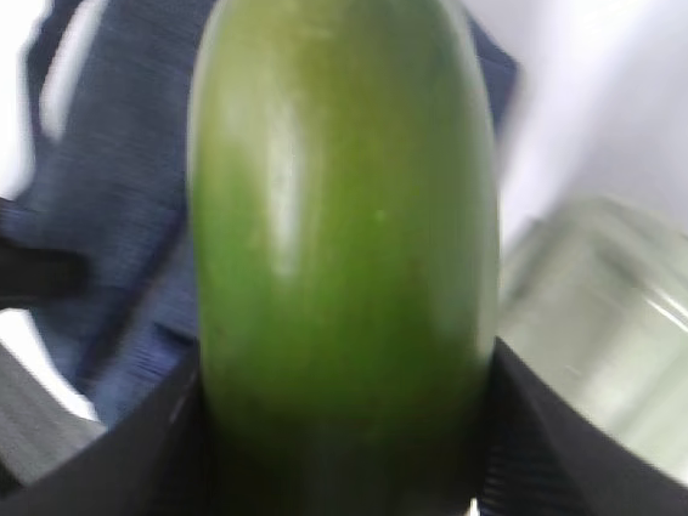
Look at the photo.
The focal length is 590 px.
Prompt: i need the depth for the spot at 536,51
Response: Approximately 33.2 cm

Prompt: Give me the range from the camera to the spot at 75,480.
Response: Approximately 7.2 cm

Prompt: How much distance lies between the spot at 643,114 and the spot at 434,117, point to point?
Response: Approximately 27.6 cm

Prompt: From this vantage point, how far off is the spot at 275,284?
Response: Approximately 7.8 cm

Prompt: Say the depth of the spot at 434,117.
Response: Approximately 7.7 cm

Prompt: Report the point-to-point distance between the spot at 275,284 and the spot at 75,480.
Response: Approximately 3.3 cm

